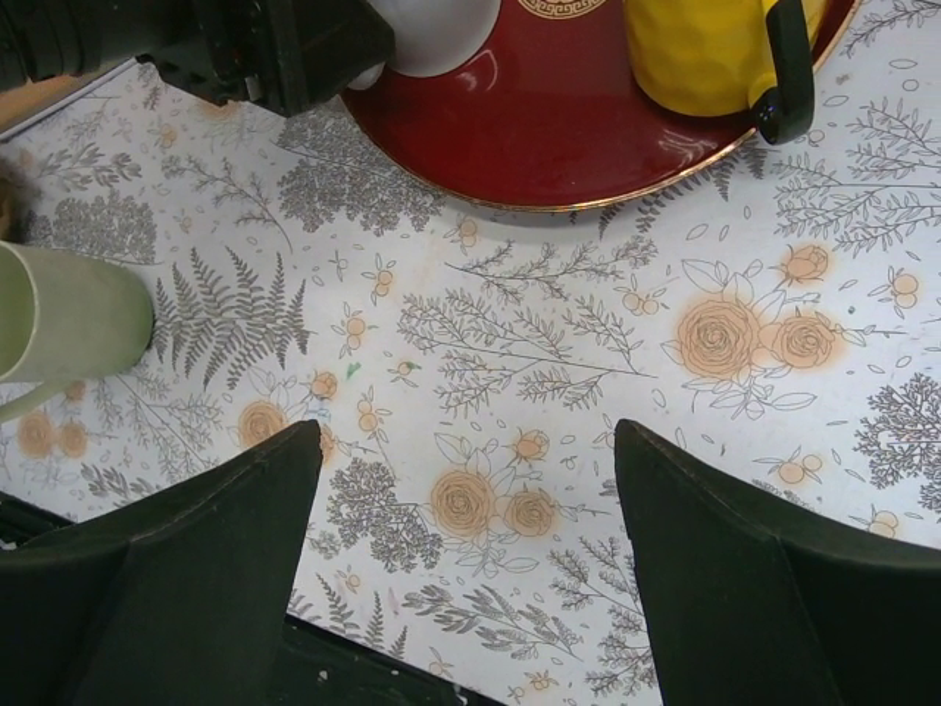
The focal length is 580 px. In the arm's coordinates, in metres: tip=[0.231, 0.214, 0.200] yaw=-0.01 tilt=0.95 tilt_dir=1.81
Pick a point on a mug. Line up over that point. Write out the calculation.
Mug: at (716, 58)
Spot straight below the gripper: (576, 404)
Offset right in the image ≈ 0.071 m
Offset up in the image ≈ 0.153 m
Image right, in the arm's axes = (cos(yaw), sin(yaw)) = (cos(-0.01), sin(-0.01)) = (1.000, -0.010)
Image up, in the arm's axes = (-sin(yaw), cos(yaw)) = (0.010, 1.000)
Move = offset right × image right + offset up × image up = 0.071 × (1.000, -0.010) + 0.153 × (0.010, 1.000) = (0.073, 0.152) m
New position = tip + move = (0.231, 0.214) + (0.073, 0.152) = (0.304, 0.366) m
Distance to move = √(0.073² + 0.152²) = 0.169 m
Lined up before the move (within 0.02 m)? 0.169 ≥ 0.02, so no
